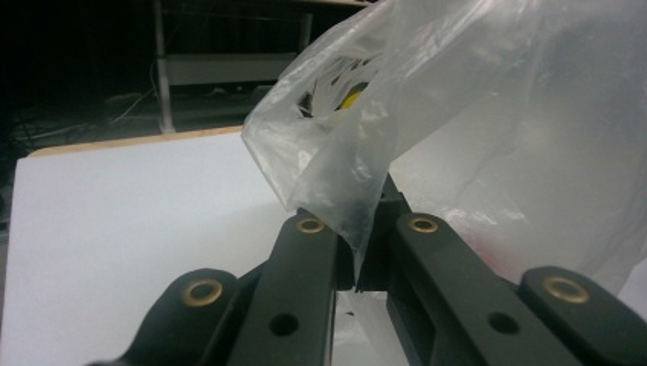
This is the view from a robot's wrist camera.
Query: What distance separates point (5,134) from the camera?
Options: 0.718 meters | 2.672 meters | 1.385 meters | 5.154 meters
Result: 1.385 meters
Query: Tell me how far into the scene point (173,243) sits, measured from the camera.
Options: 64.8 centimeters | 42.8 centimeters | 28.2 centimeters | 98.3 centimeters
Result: 28.2 centimeters
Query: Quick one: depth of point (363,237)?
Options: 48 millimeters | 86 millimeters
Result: 86 millimeters
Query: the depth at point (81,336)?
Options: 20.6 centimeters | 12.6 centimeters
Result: 20.6 centimeters
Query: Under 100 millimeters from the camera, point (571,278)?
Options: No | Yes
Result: Yes
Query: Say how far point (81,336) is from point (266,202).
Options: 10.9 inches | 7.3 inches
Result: 7.3 inches
